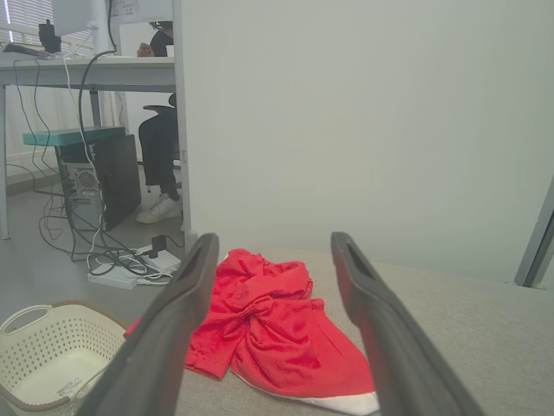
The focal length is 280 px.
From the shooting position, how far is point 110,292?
108.5 centimetres

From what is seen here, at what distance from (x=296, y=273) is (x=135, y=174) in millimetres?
1739

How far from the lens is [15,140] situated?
1.850m

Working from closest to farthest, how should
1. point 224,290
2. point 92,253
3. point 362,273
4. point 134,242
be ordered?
point 362,273, point 224,290, point 92,253, point 134,242

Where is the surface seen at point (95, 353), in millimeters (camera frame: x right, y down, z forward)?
(-493, 396, 738)

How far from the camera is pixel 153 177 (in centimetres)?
161.9

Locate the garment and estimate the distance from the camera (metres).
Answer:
(268, 323), 0.320 metres

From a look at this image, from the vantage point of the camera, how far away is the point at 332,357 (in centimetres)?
30.1

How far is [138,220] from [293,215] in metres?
1.197

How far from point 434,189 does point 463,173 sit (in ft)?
0.251

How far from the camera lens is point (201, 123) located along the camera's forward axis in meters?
0.846

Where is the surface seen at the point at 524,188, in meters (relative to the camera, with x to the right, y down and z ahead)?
(0.609, -0.048, 0.675)

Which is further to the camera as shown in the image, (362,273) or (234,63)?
(234,63)

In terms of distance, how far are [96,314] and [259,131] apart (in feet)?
2.130

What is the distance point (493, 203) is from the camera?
70.1cm

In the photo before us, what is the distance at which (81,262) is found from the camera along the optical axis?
1288mm

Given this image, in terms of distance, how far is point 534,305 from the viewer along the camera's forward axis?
0.413 m
